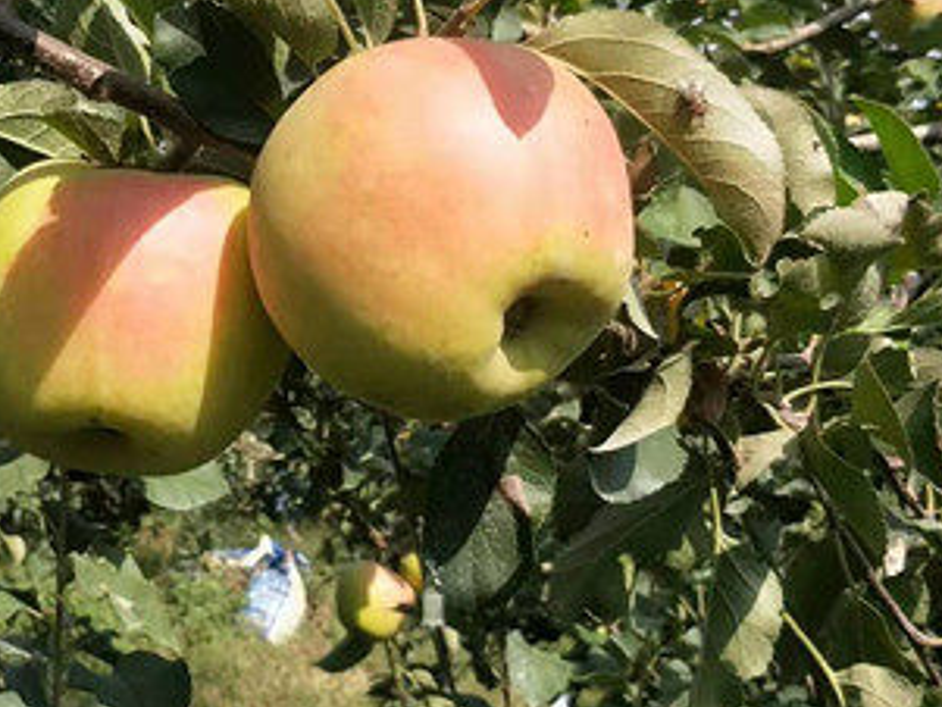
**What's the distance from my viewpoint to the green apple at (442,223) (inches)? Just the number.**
16.5

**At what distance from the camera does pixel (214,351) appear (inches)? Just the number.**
18.2

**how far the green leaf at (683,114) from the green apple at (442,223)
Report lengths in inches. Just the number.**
2.4

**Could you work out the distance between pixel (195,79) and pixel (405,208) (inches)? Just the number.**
3.2

